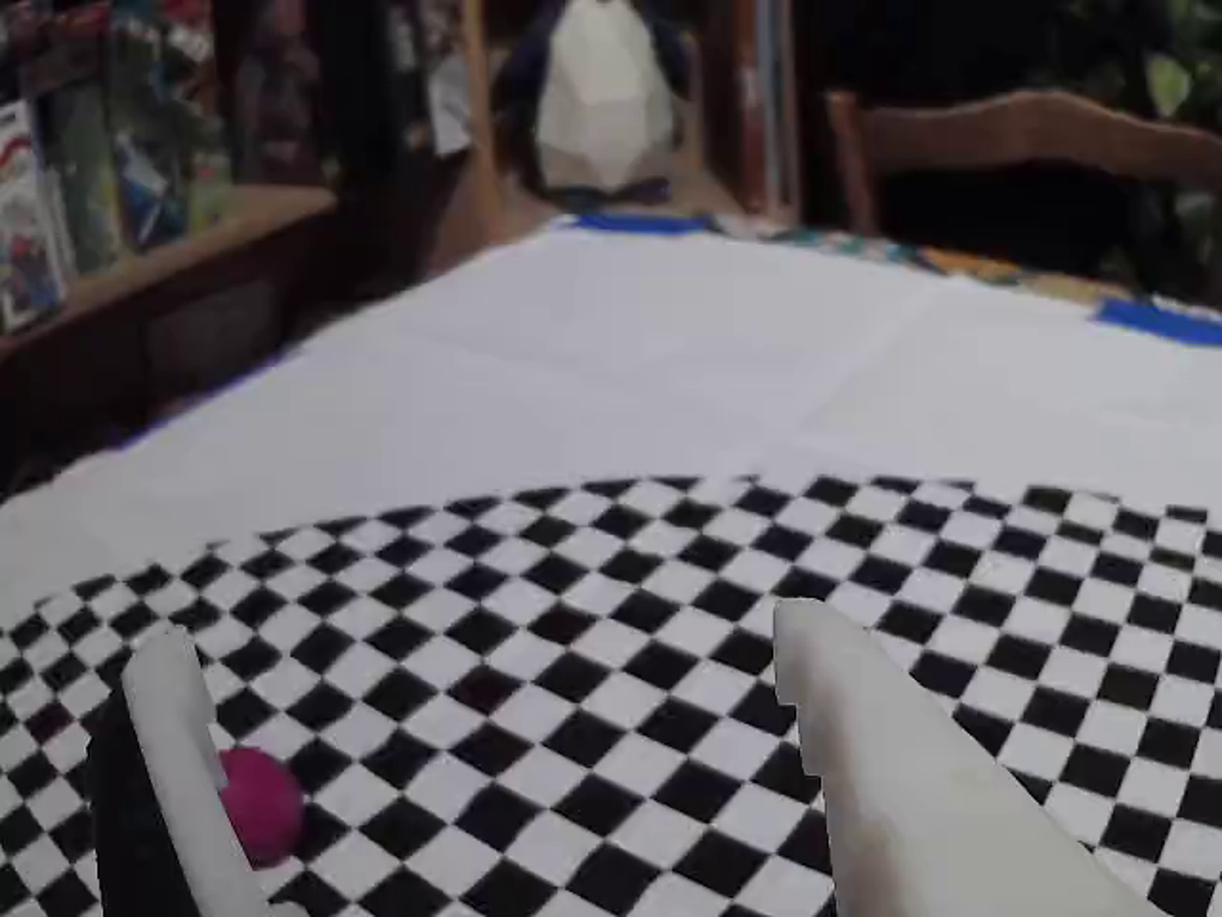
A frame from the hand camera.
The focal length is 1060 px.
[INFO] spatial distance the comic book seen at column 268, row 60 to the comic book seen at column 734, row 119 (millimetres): 613
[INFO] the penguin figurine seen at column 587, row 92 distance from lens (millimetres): 1226
